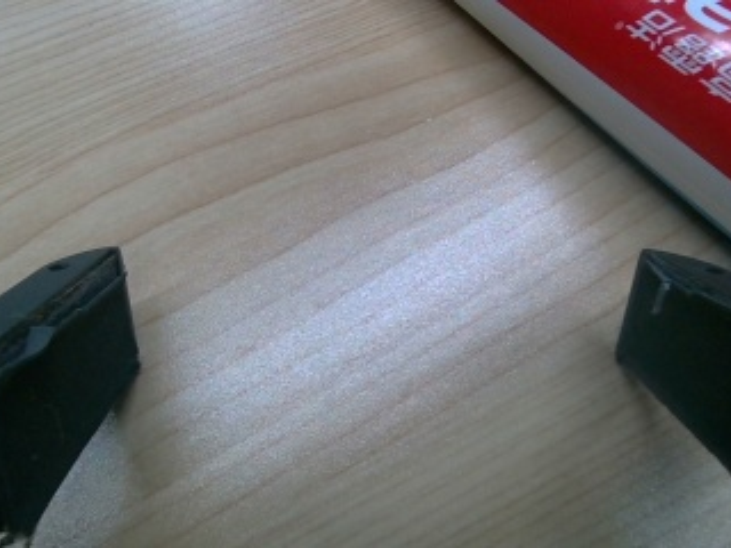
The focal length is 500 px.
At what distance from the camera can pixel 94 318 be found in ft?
0.234

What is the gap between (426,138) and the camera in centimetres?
12.0

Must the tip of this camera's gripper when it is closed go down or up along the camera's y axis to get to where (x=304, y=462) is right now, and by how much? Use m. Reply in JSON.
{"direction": "down", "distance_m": 0.027}

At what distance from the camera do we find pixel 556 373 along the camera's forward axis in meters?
0.100

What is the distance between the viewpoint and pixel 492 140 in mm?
121

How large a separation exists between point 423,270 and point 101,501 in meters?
0.075

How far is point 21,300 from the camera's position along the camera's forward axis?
0.213ft

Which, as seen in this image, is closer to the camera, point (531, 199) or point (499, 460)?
point (499, 460)

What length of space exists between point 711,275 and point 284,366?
2.84 inches

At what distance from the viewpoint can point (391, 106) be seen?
0.403 feet

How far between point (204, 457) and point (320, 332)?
0.032m

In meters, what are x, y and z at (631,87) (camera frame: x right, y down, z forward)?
(0.054, -0.038, 0.102)

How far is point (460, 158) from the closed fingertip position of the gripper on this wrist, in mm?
39

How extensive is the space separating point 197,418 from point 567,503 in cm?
7.0

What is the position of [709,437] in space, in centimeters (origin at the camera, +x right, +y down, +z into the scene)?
(4.7, 2.2, 6.9)

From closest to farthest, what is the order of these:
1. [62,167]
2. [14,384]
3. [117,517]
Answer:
[14,384] < [117,517] < [62,167]

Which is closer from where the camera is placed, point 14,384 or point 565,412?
point 14,384

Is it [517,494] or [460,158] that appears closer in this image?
[517,494]

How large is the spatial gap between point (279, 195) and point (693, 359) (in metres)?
0.082

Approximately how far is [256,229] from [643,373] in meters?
0.079

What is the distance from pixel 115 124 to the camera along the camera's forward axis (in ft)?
0.381

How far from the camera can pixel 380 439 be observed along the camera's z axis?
93 mm

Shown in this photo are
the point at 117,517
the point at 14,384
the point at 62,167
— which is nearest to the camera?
the point at 14,384

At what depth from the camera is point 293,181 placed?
0.113 meters

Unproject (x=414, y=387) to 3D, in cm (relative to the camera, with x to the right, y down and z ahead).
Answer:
(0.9, 2.2, 9.7)

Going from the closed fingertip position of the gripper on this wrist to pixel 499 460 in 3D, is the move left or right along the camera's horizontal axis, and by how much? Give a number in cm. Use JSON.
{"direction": "right", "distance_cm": 2.0}

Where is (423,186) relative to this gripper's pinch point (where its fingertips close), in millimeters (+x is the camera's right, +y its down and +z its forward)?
(8, -28, 1)
